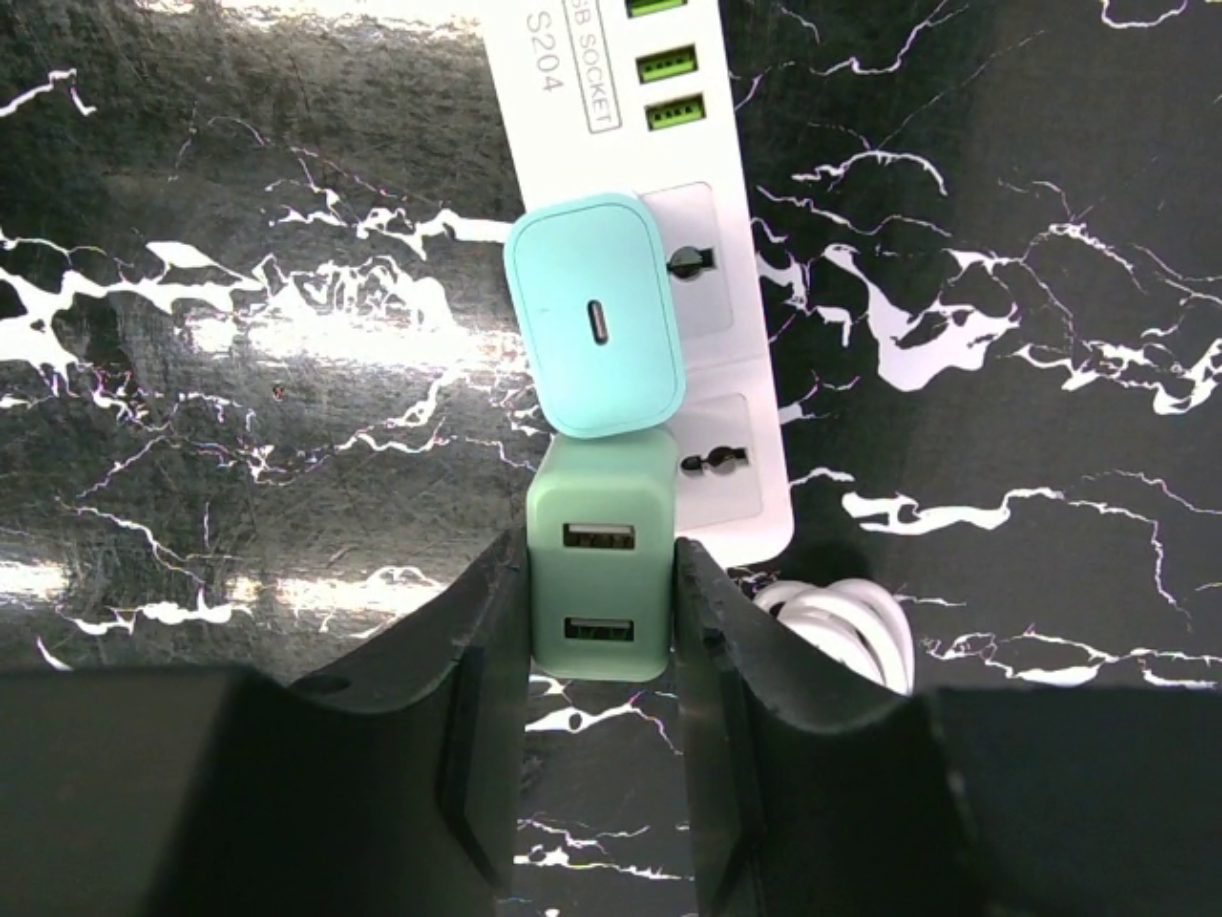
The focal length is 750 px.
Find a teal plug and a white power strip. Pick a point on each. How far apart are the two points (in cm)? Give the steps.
Teal plug: pixel (600, 497), depth ≈ 12.7 cm
White power strip: pixel (587, 119), depth ≈ 15.8 cm
Difference in the image plane ≈ 7.9 cm
Depth difference = 15.8 - 12.7 = 3.1 cm
Distance = √(difference in the image plane² + depth difference²) = √(7.9² + 3.1²) = 8.5 cm
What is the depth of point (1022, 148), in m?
0.189
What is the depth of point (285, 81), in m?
0.182
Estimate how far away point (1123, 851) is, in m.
0.030
